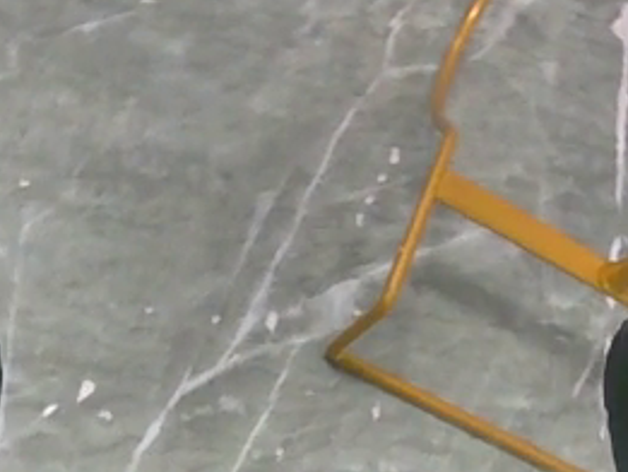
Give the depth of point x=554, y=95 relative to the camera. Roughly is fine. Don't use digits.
Four hundred twenty-nine millimetres
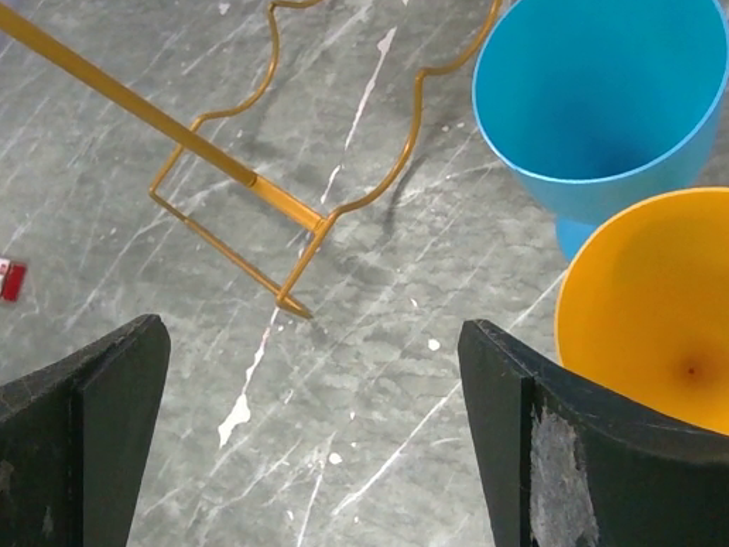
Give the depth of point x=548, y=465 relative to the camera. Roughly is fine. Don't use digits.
Ninety millimetres
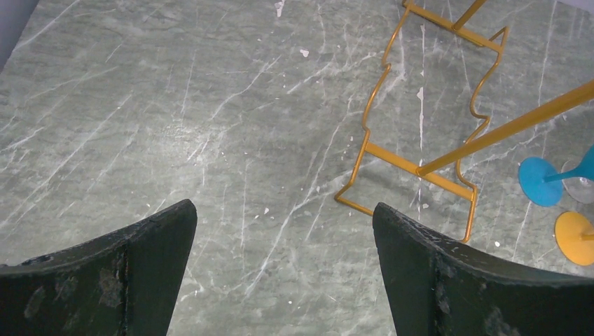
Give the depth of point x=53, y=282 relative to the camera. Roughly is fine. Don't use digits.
Sixty-two millimetres
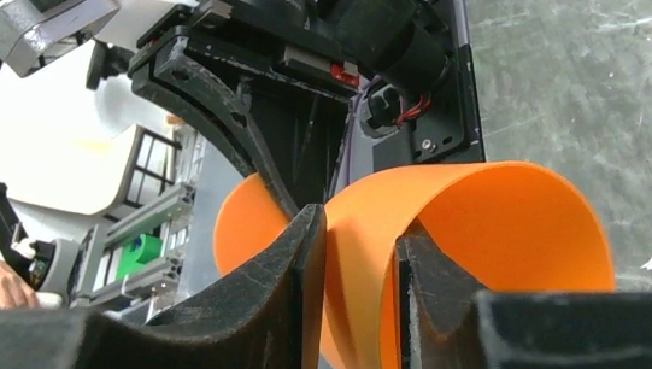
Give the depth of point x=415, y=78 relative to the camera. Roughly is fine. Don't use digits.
Four hundred eighty-one millimetres
